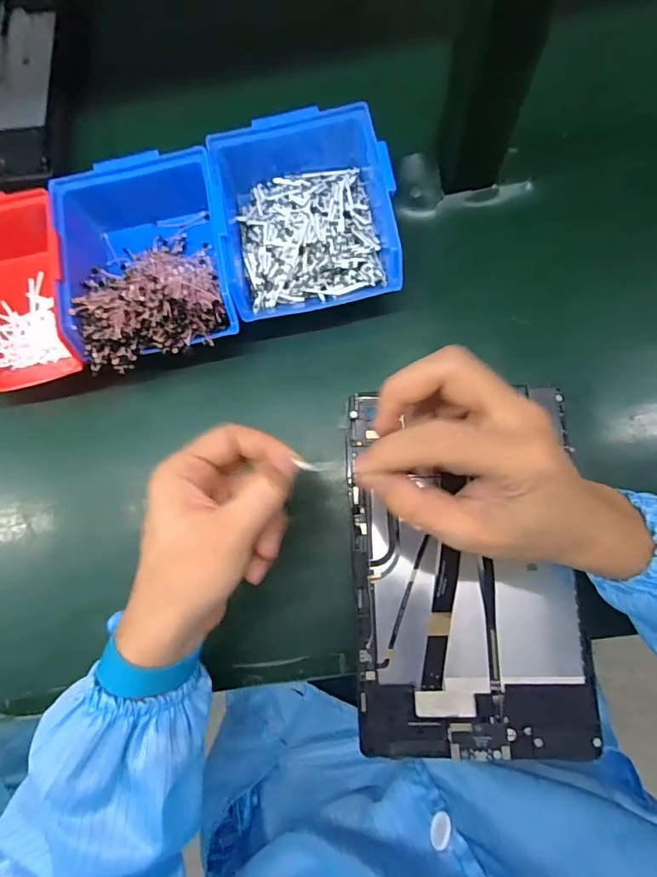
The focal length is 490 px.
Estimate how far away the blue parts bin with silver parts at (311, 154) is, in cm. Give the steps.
Edge pixels: (289, 112), (325, 308)
True size: about 15.3 cm
Size in the image = sqrt((325 - 289)^2 + (308 - 112)^2) = 199 px
Distance from the camera = focal length * true size / size in the image = 490 * 15.3 / 199 = 37.7 cm
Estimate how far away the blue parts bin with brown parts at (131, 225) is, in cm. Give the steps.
Edge pixels: (176, 151), (214, 339)
True size: about 14.7 cm
Size in the image = sqrt((214 - 176)^2 + (339 - 151)^2) = 192 px
Distance from the camera = focal length * true size / size in the image = 490 * 14.7 / 192 = 37.5 cm
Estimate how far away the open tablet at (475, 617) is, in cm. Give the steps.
Edge pixels: (372, 393), (391, 758)
True size: about 24.5 cm
Size in the image = sqrt((391 - 372)^2 + (758 - 393)^2) = 365 px
Distance from the camera = focal length * true size / size in the image = 490 * 24.5 / 365 = 32.9 cm
